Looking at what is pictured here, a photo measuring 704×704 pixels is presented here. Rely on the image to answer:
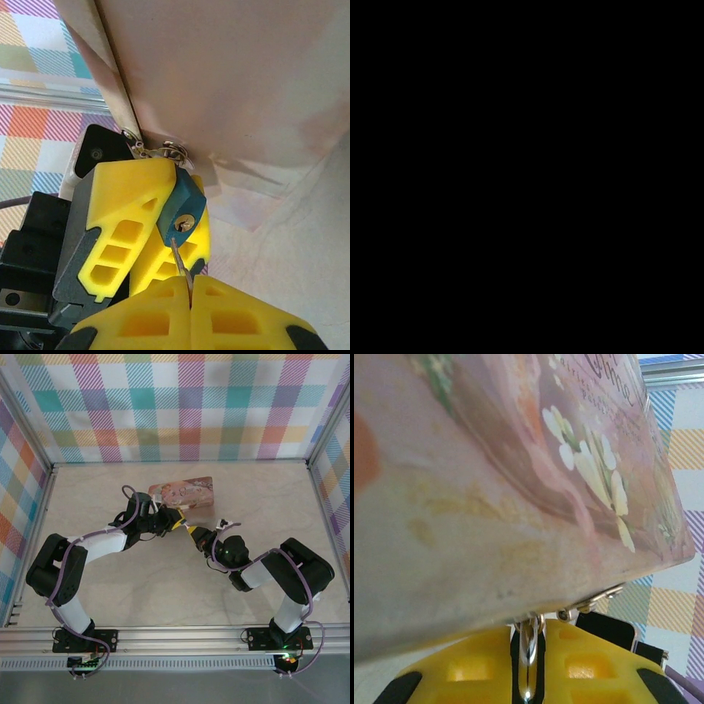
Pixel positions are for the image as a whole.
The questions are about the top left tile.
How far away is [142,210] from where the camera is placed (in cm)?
11.8

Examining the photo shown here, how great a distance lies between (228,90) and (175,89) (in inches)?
0.70

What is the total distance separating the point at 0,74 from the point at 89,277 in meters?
0.79

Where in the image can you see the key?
(179,264)

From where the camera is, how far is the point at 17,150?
76.6cm

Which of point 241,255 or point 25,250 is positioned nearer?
point 25,250

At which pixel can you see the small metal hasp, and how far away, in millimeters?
[166, 150], 136 millimeters

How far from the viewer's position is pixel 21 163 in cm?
75.6

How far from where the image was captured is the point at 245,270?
0.42m

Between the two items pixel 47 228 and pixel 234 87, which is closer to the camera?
pixel 234 87

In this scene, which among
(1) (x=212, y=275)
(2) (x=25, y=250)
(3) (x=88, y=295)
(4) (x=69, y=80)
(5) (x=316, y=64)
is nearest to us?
(5) (x=316, y=64)

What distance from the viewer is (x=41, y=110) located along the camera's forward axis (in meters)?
0.81

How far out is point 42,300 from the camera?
5.76 inches

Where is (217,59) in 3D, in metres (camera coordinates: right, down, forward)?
(0.011, -0.030, 0.078)

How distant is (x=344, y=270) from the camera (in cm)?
21.2

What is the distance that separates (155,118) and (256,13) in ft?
0.20

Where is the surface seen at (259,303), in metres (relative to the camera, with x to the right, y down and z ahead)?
(0.020, 0.031, 0.072)

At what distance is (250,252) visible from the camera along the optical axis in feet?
1.32

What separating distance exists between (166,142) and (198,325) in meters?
0.09
